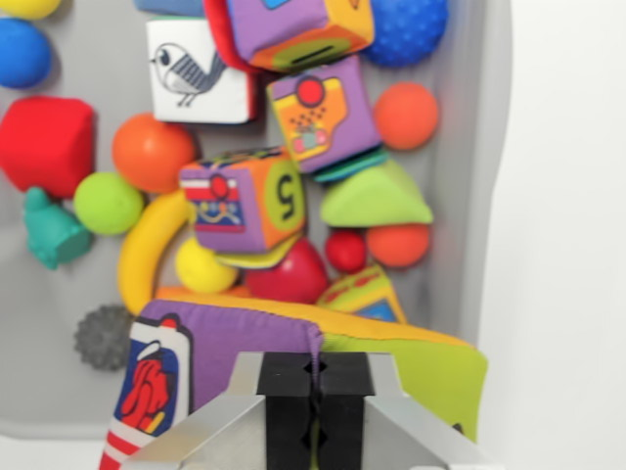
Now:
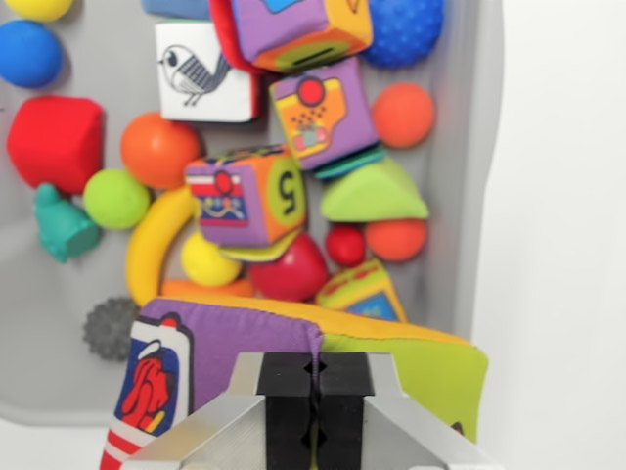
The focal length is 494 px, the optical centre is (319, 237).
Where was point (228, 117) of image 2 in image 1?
[224, 118]
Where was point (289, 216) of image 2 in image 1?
[287, 221]
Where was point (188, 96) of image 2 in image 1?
[182, 96]
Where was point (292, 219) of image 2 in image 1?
[291, 224]
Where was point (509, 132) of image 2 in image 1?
[515, 134]
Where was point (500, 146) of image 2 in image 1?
[506, 148]
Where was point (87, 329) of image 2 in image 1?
[79, 338]
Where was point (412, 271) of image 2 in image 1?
[415, 278]
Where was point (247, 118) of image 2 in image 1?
[244, 120]
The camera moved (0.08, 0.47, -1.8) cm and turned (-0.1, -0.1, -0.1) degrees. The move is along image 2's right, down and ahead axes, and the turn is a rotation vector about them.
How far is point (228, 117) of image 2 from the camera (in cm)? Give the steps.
Same point in image 1: (224, 118)
Lens distortion: small
Without the rotation = (224, 118) rotated by (0.1, 0.1, 0.1) degrees = (225, 117)
Shift in x = 225 - 228 = -3 px, too small to triangulate
Depth by eye ≈ 43.5 cm
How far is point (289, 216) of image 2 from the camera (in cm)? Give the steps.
Same point in image 1: (287, 221)
Lens distortion: small
Without the rotation = (287, 221) rotated by (0.1, 0.1, 0.1) degrees = (288, 220)
Shift in y = 220 - 216 = 4 px, too small to triangulate
Depth by eye ≈ 47.8 cm
